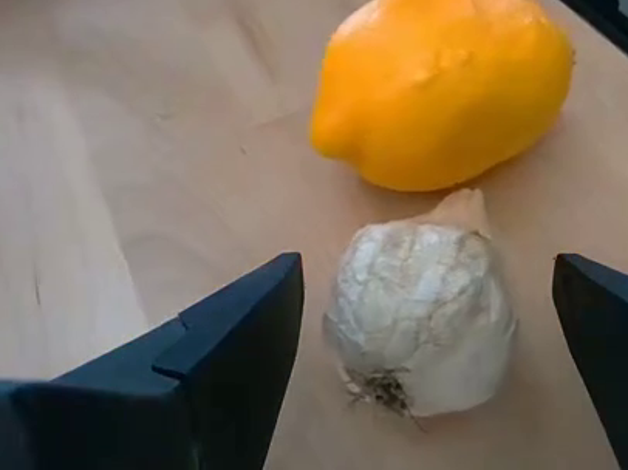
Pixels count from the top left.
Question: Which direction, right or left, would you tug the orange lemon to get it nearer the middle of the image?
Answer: left

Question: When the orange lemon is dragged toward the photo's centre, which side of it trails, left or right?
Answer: right

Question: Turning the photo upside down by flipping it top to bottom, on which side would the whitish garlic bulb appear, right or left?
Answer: right

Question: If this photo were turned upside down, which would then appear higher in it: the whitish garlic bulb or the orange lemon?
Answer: the whitish garlic bulb

